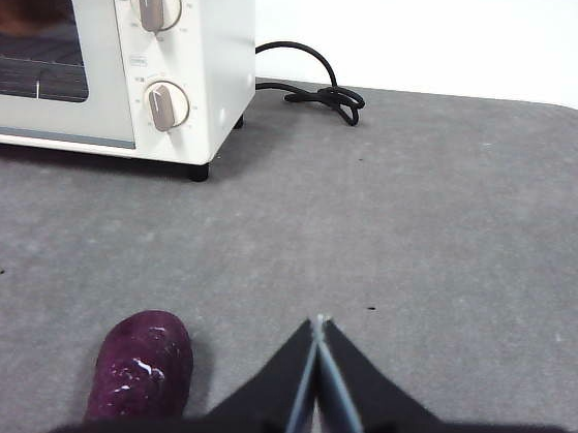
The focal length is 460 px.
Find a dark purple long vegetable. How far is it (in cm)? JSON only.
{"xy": [144, 365], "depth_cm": 20.9}
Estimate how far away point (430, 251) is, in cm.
38.0
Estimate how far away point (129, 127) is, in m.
0.393
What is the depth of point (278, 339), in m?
0.286
